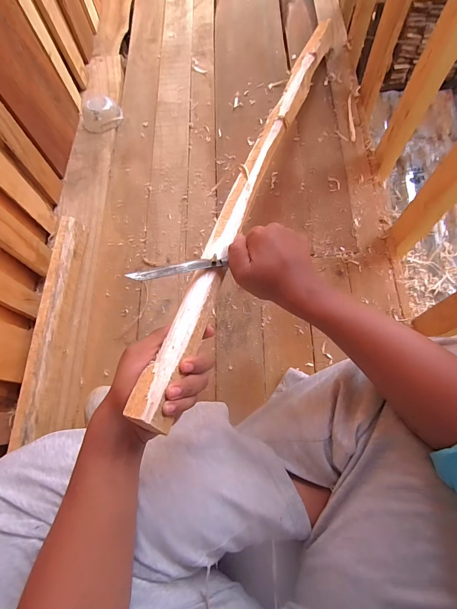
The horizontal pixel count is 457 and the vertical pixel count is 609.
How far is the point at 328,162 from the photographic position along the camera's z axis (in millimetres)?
705

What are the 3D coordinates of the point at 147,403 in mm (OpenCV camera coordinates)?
(-73, 90, 290)

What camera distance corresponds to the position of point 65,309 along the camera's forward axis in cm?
60.0

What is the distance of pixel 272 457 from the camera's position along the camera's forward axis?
420 millimetres

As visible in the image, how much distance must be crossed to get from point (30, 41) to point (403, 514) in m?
0.970

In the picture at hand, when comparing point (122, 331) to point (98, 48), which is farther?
point (98, 48)

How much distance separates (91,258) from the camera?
2.137 ft

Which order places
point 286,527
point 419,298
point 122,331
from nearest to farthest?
point 286,527
point 122,331
point 419,298

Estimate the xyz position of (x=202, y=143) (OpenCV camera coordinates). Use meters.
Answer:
(-0.062, -0.378, 0.752)

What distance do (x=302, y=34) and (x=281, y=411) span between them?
988mm

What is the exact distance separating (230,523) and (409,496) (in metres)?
0.196

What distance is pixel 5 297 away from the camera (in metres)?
0.538

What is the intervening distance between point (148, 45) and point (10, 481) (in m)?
1.063

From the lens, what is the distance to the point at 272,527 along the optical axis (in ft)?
1.245

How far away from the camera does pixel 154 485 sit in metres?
0.355

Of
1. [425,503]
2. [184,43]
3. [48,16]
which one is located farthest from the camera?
[184,43]

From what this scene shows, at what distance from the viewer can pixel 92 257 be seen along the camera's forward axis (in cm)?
65.3

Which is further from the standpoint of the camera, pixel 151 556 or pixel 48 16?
pixel 48 16

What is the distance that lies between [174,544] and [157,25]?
1210 millimetres

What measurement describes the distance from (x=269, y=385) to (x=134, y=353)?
303 millimetres

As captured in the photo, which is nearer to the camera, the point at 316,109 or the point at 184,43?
the point at 316,109

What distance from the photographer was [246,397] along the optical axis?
0.557m

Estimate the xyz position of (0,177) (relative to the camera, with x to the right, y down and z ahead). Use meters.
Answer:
(-0.384, -0.214, 0.540)
